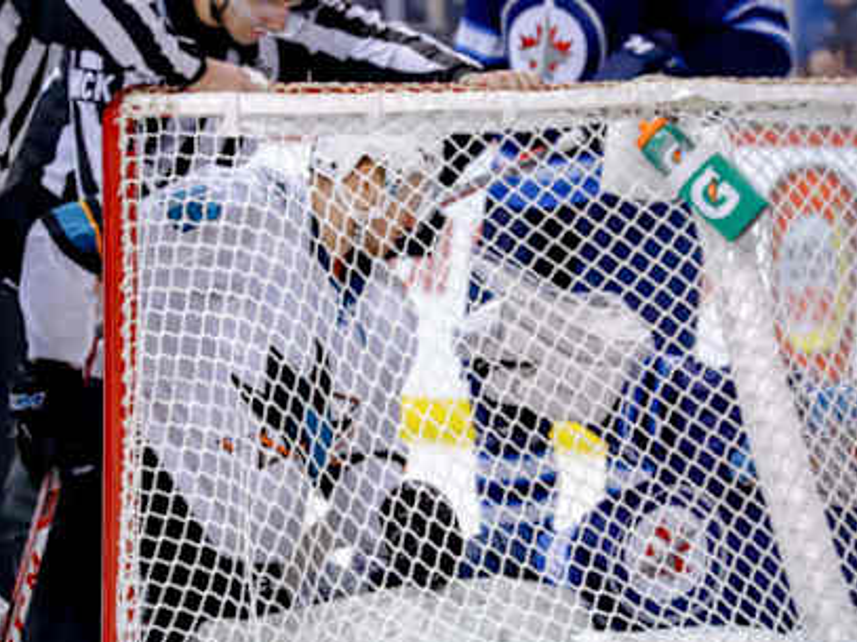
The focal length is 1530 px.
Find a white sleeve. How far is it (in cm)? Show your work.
Pixel: (57, 302)
Edge pixels: (36, 222), (76, 367)
Size in pixels = sqrt((76 - 36)^2 + (367 - 222)^2) = 150 px
Actual size: about 27.5 cm
Depth = focal length * actual size / size in pixels = 1530 * 27.5 / 150 = 280.5 cm
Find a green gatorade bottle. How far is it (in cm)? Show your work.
Pixel: (702, 177)
Edge pixels: (641, 125), (750, 222)
Size in pixels = sqrt((750 - 641)^2 + (222 - 125)^2) = 146 px
Actual size: about 23.2 cm
Depth = focal length * actual size / size in pixels = 1530 * 23.2 / 146 = 243.1 cm
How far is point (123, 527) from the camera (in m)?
2.46
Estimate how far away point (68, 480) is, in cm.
285.8
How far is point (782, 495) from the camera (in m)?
2.45
